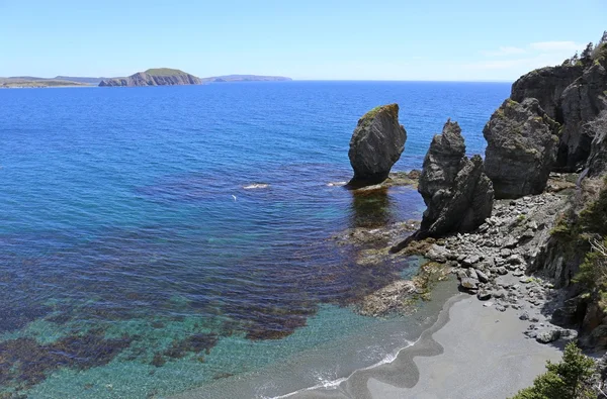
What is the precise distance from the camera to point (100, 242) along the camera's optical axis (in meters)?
42.9

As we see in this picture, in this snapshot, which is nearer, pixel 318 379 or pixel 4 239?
pixel 318 379

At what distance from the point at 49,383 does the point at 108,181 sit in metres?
45.3

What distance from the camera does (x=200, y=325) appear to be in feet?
97.9

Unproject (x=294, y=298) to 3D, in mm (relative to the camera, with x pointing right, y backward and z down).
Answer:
(-637, -33094, 7348)

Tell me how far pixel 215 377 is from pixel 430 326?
13881 mm

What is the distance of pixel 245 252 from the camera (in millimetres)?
41156

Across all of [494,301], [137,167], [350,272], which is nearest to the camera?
[494,301]

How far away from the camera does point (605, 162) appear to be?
107ft

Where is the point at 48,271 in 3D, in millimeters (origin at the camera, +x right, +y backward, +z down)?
(-21274, -37188, 5982)

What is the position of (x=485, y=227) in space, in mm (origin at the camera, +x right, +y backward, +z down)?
(16928, -41625, 2641)

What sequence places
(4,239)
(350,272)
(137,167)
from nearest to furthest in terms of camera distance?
(350,272)
(4,239)
(137,167)

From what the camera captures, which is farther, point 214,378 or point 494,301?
point 494,301

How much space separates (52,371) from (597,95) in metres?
63.8

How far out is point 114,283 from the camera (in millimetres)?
35312

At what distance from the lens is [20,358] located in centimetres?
2653

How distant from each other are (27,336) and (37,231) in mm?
20513

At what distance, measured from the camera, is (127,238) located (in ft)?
144

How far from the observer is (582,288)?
26.7 meters

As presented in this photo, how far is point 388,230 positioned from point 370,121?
20.9 metres

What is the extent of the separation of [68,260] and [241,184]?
28883 mm

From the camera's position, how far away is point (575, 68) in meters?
62.9

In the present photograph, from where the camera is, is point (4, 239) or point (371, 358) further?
point (4, 239)
